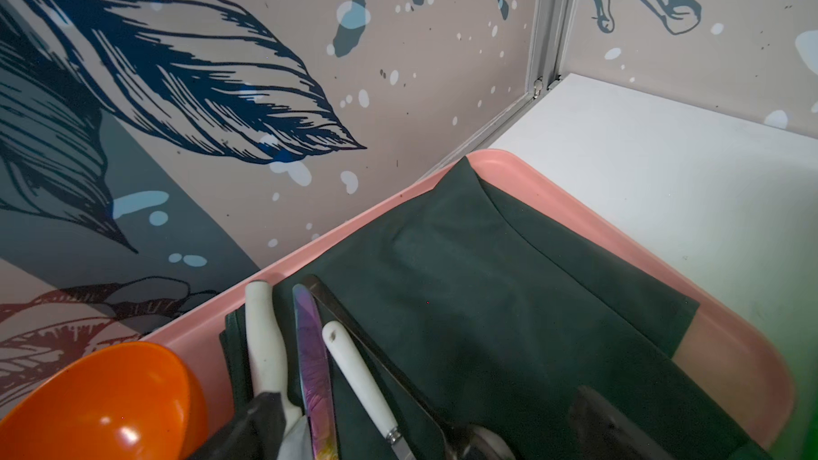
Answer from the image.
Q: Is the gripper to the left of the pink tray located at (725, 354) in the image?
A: yes
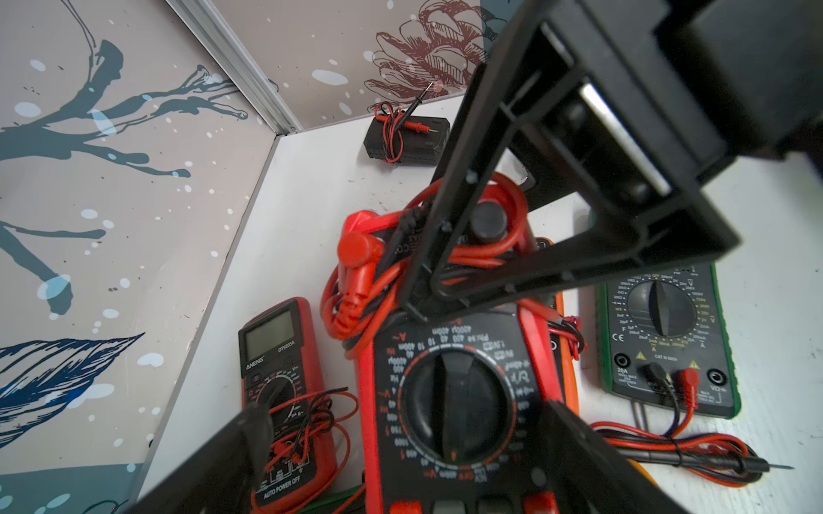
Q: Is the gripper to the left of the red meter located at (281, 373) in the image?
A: no
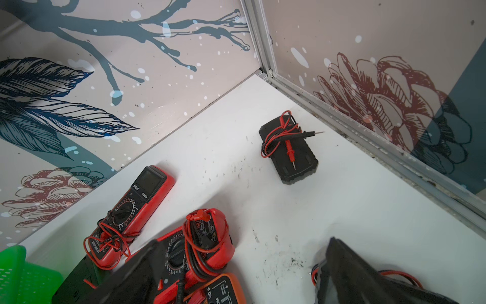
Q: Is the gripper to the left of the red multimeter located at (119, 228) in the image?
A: no
